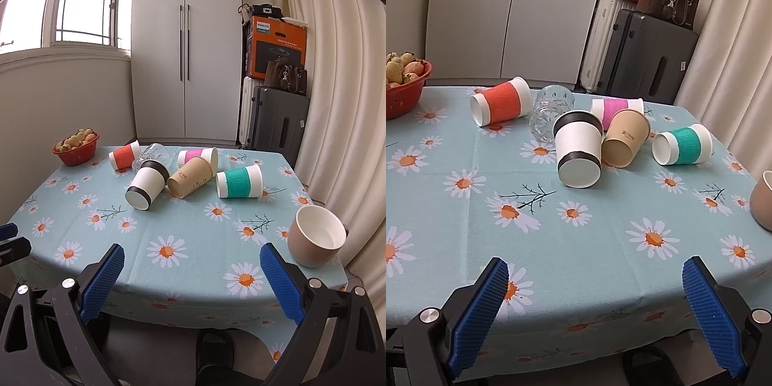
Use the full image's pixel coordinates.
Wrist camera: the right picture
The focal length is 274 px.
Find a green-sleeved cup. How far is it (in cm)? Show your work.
Location: (682, 145)
Endpoints: (681, 127), (683, 165)
Span in the image = √((683 − 681)² + (165 − 127)²) = 38 px
Real span ≈ 6.3 cm
Depth = focal length × real span / span in the image = 274 × 6.3 / 38 = 45.4 cm
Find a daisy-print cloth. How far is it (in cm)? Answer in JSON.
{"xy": [420, 213], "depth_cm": 25.9}
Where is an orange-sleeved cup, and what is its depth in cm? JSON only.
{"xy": [501, 106], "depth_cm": 40.3}
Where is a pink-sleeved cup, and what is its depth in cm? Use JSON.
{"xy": [616, 108], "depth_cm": 45.5}
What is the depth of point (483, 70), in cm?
146.4
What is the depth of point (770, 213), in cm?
36.6
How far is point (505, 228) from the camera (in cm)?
28.1
